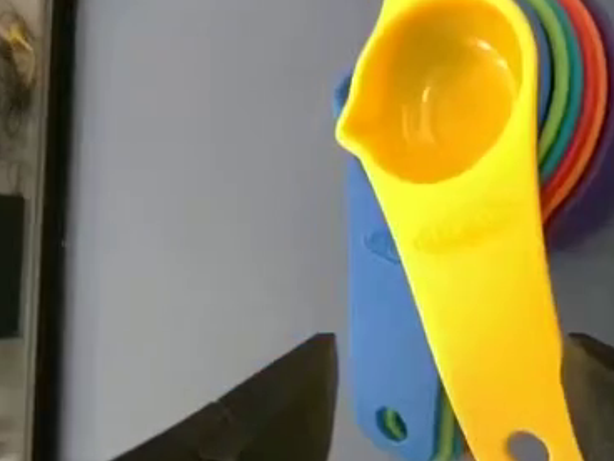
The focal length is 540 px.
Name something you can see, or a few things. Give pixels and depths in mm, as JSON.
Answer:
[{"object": "yellow cup", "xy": [437, 81], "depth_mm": 136}]

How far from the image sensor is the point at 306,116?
0.882 ft

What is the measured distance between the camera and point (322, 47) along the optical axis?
0.872ft

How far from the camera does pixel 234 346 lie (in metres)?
0.29

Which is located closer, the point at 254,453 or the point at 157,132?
the point at 254,453

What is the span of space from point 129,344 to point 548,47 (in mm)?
312

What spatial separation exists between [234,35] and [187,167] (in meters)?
0.08

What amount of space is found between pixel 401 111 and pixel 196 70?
22.5cm

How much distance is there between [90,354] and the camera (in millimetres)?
390

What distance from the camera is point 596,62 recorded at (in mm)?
117

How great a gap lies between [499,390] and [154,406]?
26.3 centimetres

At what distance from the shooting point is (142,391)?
342 millimetres

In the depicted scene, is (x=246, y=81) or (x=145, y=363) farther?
(x=145, y=363)

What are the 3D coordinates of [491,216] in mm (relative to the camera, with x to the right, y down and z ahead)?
(40, -3, 113)

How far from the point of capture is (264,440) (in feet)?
0.22

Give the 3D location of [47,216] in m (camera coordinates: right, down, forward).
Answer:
(-0.189, -0.009, 0.442)

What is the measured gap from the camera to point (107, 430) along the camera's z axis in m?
0.36

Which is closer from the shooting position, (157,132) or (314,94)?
(314,94)
